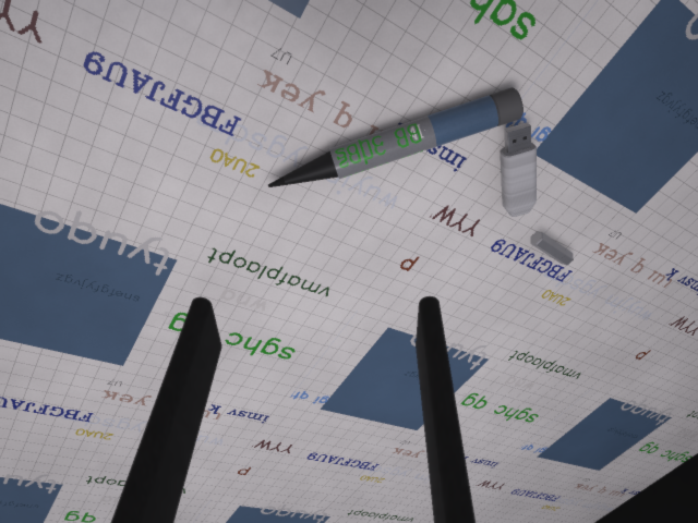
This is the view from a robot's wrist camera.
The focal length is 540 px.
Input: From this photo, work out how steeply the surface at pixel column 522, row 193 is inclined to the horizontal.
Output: 0°
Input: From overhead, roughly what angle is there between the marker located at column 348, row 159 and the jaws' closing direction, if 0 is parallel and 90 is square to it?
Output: 14°
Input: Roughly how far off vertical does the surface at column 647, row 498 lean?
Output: 0°
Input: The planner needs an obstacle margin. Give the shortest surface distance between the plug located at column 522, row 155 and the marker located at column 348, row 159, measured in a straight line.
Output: 6mm
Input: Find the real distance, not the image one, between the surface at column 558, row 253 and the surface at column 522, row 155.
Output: 79mm
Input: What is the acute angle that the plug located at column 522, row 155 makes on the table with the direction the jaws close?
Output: 79°
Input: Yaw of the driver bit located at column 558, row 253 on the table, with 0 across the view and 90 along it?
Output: 38°
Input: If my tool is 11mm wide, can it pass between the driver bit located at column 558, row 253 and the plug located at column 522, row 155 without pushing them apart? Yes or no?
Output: yes
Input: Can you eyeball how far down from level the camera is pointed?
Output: 50°
